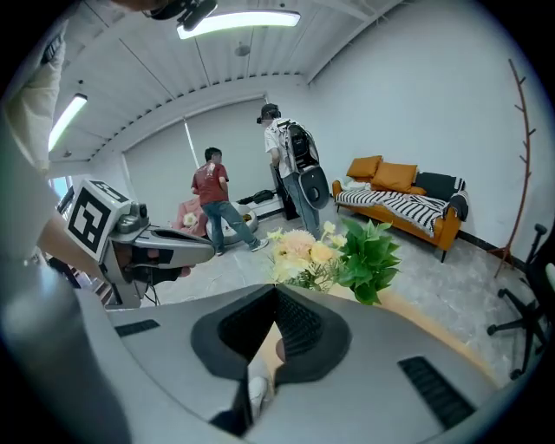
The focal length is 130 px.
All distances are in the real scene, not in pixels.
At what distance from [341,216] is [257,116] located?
2562 mm

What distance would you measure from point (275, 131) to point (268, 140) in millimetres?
117

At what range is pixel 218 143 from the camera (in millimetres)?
2315

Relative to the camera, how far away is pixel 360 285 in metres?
0.321

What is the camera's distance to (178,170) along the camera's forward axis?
2.279 meters

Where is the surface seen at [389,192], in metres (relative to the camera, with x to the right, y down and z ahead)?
(1.416, -0.337, 1.317)

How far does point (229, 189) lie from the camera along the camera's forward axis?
8.735 ft

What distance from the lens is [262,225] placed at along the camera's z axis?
252.3 cm

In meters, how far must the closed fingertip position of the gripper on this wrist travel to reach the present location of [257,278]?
1.300

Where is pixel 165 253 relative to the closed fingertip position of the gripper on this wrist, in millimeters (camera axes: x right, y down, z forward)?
(-130, -11, 24)

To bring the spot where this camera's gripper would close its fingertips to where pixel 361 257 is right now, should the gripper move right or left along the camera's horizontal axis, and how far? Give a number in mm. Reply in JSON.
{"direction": "right", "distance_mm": 206}

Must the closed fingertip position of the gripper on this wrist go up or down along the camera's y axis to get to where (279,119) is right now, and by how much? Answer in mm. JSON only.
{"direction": "up", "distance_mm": 1078}

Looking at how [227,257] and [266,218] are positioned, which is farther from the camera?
[266,218]

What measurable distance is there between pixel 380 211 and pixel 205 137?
317.8cm

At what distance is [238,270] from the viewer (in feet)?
4.803

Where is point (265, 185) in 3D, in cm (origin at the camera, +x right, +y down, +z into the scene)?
(-23.0, -76.5, 281.7)

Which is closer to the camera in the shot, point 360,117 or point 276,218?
point 360,117

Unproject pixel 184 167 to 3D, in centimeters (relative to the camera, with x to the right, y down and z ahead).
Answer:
(-191.6, -108.8, 229.9)

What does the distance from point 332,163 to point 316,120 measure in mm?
1029

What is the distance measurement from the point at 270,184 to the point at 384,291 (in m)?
2.731

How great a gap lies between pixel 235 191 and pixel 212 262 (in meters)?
1.564

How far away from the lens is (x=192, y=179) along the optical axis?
7.928 ft

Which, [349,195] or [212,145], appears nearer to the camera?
[349,195]

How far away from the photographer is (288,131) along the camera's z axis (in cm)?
110.3

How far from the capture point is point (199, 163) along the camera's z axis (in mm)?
2352
